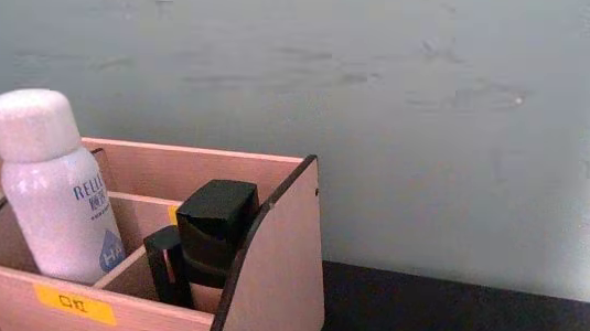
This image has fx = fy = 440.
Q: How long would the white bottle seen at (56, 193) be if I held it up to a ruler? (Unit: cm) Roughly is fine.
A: 10cm end to end.
